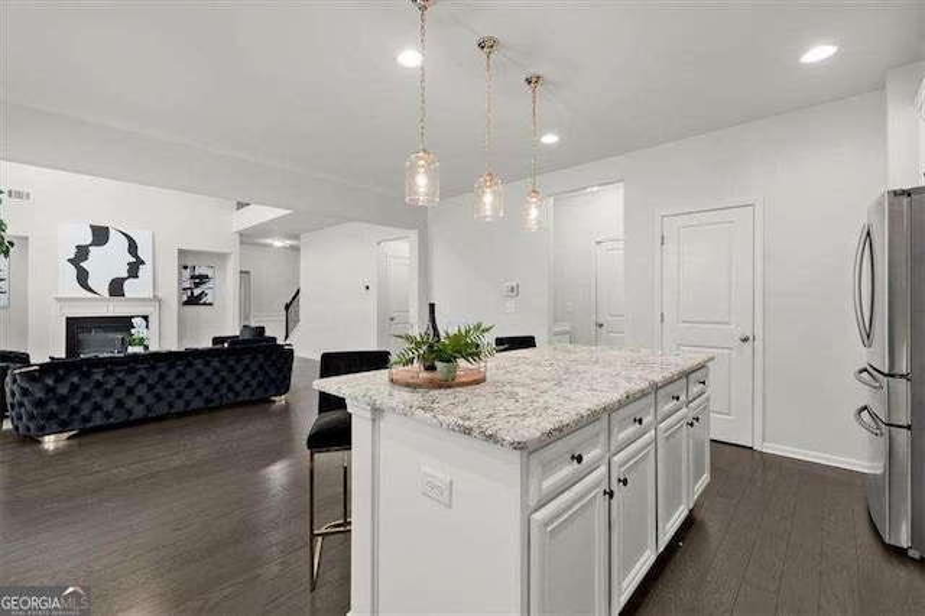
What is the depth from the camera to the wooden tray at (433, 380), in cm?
175.6
